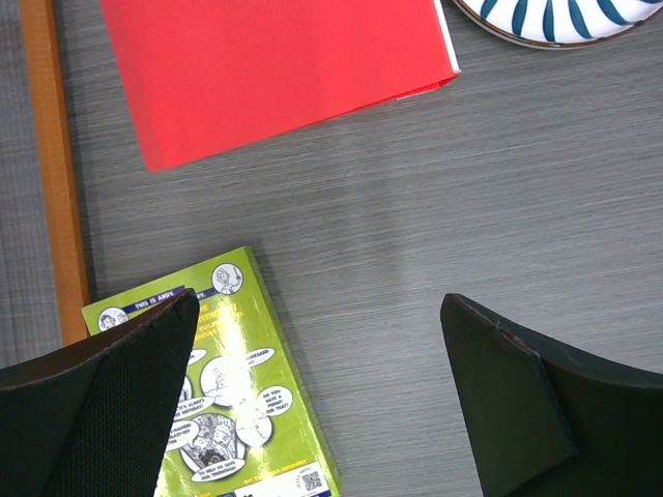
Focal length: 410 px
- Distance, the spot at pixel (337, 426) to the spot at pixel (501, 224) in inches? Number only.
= 7.9
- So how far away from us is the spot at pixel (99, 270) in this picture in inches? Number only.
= 12.7
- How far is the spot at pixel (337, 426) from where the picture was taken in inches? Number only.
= 12.5
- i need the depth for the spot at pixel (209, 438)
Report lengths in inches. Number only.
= 11.6
